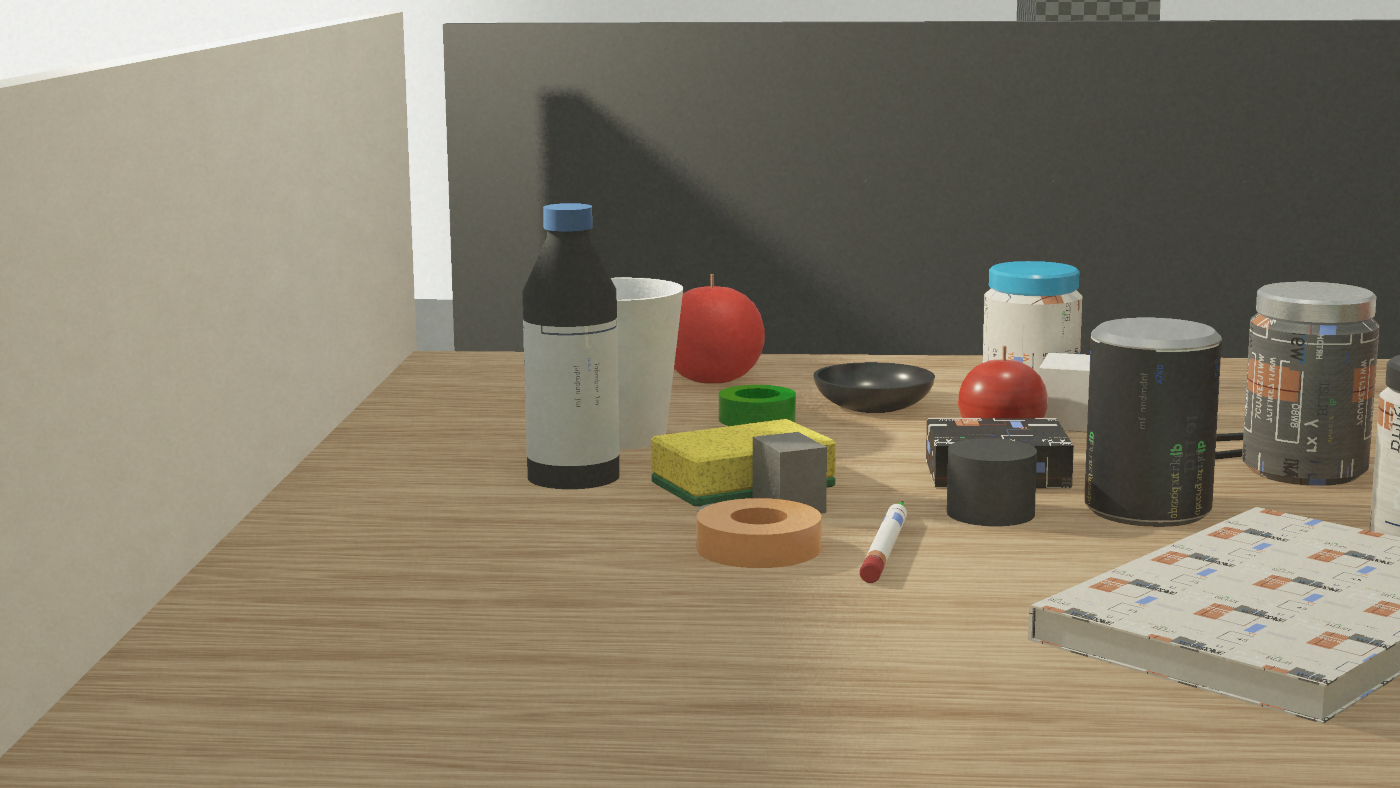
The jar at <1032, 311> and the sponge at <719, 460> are 0.32 m apart.
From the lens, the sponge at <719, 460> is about 1.17 m away.
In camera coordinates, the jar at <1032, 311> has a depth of 1.38 m.
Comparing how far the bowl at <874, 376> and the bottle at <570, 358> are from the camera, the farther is the bowl.
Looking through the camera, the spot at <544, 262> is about 1.20 m away.
